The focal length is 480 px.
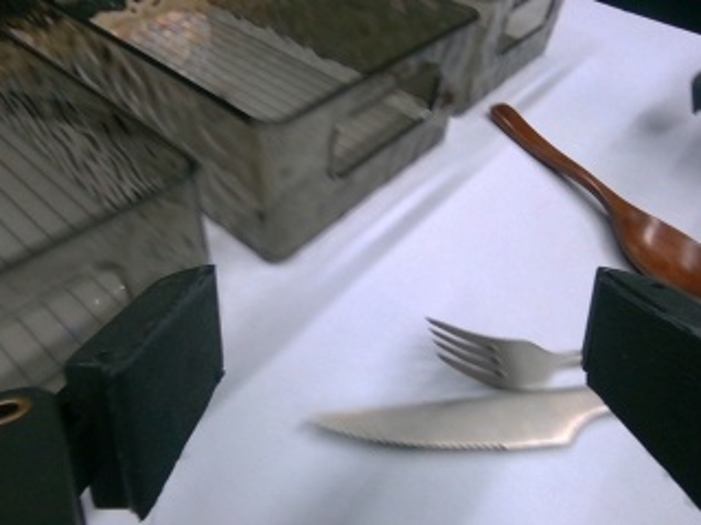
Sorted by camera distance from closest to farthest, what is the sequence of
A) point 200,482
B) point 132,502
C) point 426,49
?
point 132,502 → point 200,482 → point 426,49

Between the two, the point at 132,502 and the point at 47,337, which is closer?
the point at 132,502

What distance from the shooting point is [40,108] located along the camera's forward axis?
0.707ft

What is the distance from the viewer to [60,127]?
0.213m

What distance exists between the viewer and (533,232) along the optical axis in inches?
9.66

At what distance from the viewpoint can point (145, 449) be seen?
0.068 m

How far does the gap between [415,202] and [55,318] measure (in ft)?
0.574

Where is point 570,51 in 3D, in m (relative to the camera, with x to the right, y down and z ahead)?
(0.185, -0.178, 0.392)

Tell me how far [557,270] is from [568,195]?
61 mm

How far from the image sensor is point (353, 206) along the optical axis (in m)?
0.248

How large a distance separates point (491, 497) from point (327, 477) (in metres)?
0.056

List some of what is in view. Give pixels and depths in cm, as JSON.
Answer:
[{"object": "fork", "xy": [509, 355], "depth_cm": 19.3}, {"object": "knife", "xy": [467, 421], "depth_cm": 17.2}]

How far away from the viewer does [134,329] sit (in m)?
0.072

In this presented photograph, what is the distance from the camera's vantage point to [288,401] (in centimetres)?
17.8

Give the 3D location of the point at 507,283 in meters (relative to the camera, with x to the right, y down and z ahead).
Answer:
(0.074, 0.010, 0.222)

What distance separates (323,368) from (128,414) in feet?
0.417

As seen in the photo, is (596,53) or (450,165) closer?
(450,165)

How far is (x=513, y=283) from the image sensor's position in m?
0.222
